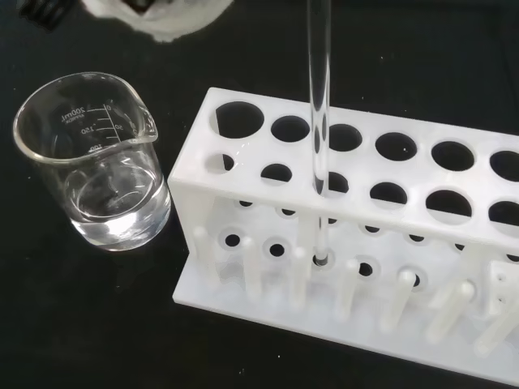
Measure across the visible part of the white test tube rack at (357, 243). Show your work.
Real size ≈ 13.1 cm
Opposite edges: (334, 341), (370, 113)
Size in the image = √((370 - 334)² + (341 - 113)²) = 231 px
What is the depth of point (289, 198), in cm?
24.1
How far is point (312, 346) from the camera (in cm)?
28.9
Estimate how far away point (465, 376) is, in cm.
27.7
